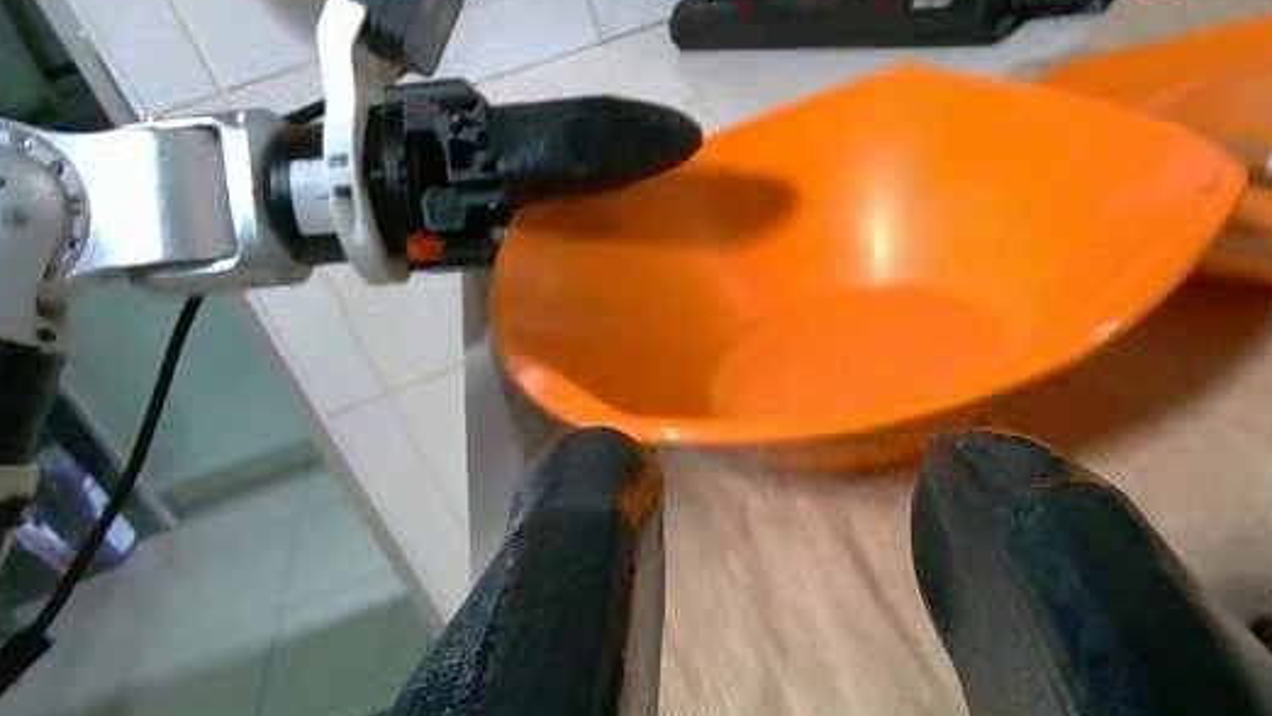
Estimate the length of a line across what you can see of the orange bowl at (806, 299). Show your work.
Actual size ≈ 17.5 cm
Opposite edges: (541, 404), (1205, 143)
Size in the image = √((1205 − 541)² + (404 − 143)²) = 713 px
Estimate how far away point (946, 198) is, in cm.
31.9
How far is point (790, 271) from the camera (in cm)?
33.7
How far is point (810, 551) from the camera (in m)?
0.234
